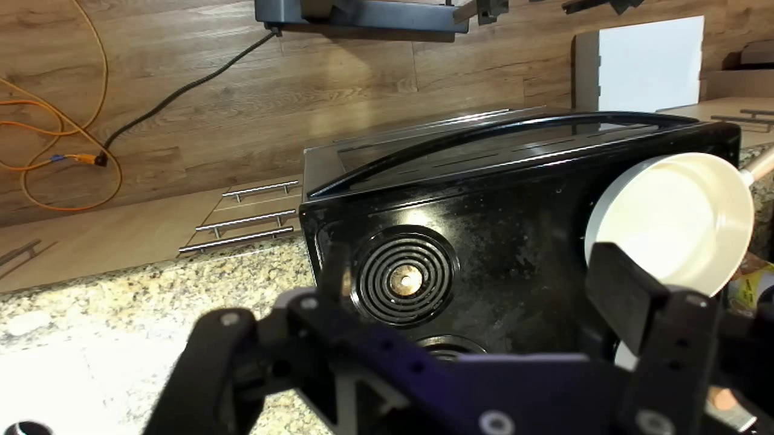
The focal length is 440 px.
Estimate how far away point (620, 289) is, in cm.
13.9
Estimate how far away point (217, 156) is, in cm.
145.2
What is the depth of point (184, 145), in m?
1.425
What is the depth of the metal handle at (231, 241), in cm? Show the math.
Physical span ≈ 19.1 cm
Edges: (180, 251), (293, 229)
Span in the image = √((293 − 180)² + (251 − 229)²) = 115 px
Depth = focal length × physical span ÷ span in the image = 440 × 19.1 ÷ 115 = 73.1 cm
